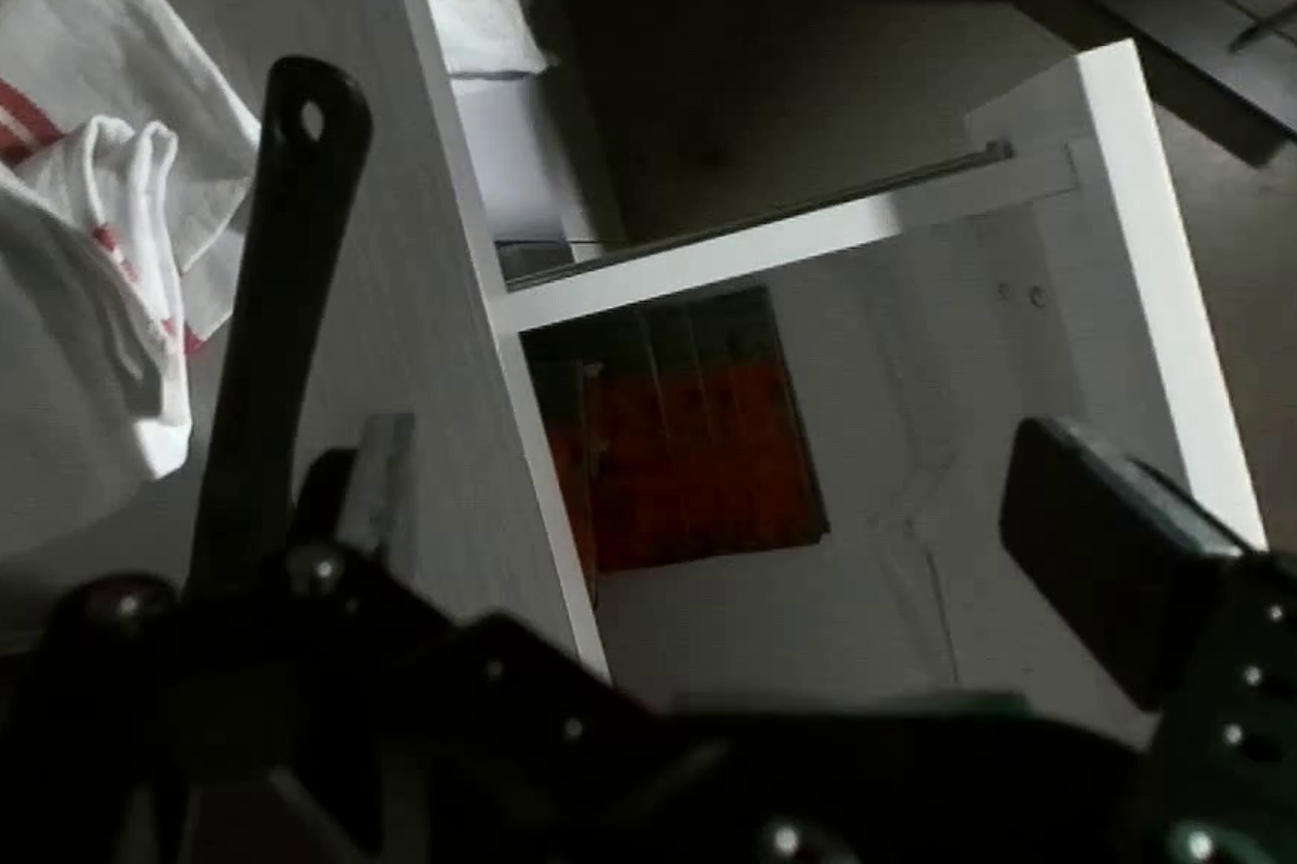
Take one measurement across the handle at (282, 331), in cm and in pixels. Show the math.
Physical span ≈ 2.4 cm
Edges: (229, 323), (316, 337)
Apparent span = √((316 − 229)² + (337 − 323)²) = 88 px
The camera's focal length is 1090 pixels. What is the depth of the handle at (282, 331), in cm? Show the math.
Distance = focal length × physical span ÷ apparent span = 1090 × 2.4 ÷ 88 = 29.7 cm
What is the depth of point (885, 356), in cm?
50.8
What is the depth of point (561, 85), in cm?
101.2
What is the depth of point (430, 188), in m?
0.371
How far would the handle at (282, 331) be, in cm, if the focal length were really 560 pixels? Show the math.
Distance = focal length × physical span ÷ apparent span = 560 × 2.4 ÷ 88 = 15.3 cm
